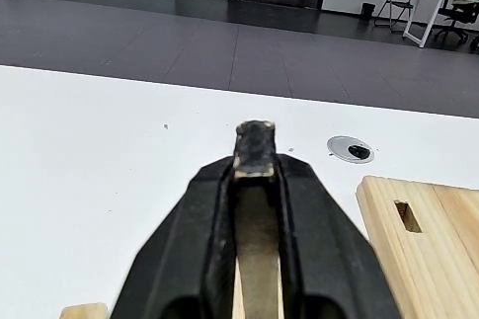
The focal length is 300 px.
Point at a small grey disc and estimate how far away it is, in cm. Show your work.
Position in the image: (350, 149)
Edge pixels: (327, 143), (374, 155)
Size in the image = sqrt((374 - 327)^2 + (155 - 143)^2) = 49 px
True size ≈ 6.4 cm
Depth = focal length * true size / size in the image = 300 * 6.4 / 49 = 39.2 cm
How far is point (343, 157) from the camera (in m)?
0.381
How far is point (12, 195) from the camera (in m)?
0.252
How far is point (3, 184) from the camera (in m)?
0.261
